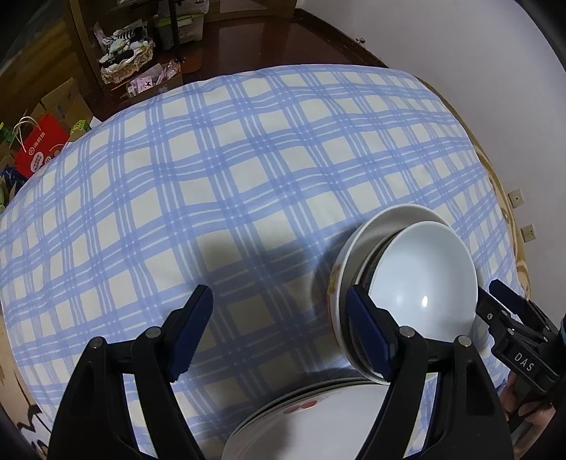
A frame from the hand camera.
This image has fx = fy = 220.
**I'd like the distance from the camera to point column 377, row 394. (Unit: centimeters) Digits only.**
13

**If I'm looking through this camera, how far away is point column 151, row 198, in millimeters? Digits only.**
168

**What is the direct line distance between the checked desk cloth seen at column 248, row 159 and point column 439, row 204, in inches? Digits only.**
9

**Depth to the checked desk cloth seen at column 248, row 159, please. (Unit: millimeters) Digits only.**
198

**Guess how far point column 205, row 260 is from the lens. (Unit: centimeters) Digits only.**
16

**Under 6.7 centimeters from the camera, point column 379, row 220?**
Nope.

